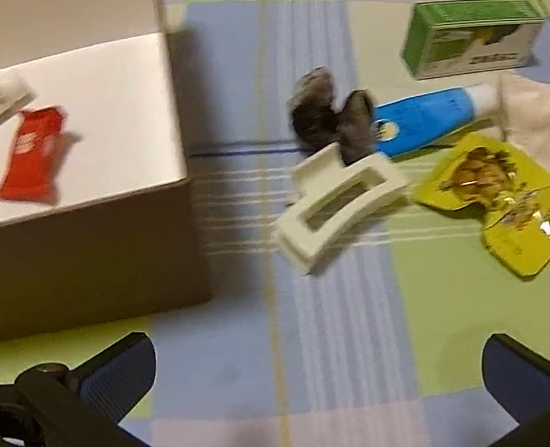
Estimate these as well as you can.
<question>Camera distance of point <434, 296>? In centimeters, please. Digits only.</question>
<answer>28.8</answer>
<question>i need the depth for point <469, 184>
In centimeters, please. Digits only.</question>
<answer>31.2</answer>
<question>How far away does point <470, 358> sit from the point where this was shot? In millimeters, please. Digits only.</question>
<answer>266</answer>
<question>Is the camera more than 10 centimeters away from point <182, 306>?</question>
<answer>yes</answer>
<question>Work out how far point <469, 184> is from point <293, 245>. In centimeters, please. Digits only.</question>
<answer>12.6</answer>
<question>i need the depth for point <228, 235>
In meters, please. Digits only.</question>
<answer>0.307</answer>
